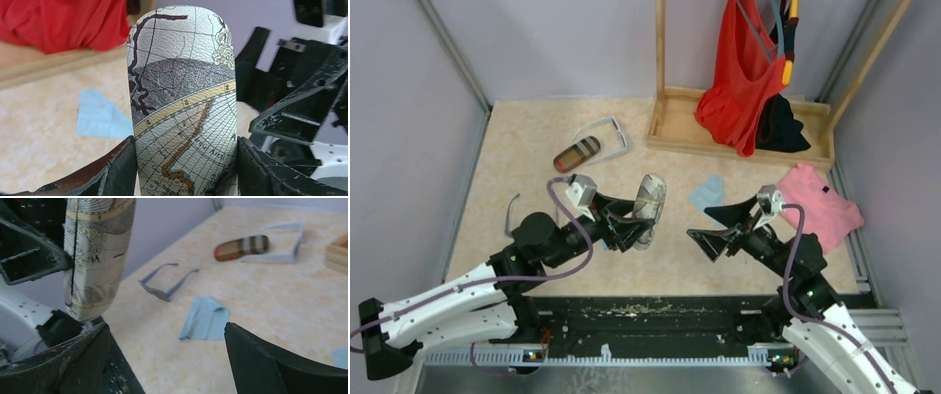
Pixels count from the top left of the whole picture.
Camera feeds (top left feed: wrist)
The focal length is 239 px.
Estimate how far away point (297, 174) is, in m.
0.088
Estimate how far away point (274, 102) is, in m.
0.294
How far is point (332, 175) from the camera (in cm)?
44.5
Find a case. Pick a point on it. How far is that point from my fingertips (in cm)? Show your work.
Where the fingertips would meet: at (188, 142), depth: about 14.9 cm
Case: at (184, 124), depth: about 12.2 cm
Ahead = object depth - fingertip depth = 12.2 - 14.9 = -2.7 cm
Right of the fingertips: about -0.2 cm
Down from the fingertips: about -1.3 cm
Distance = sqrt(ahead^2 + right^2 + down^2) = sqrt((-2.7)^2 + (-0.2)^2 + (-1.3)^2) = 3.0 cm
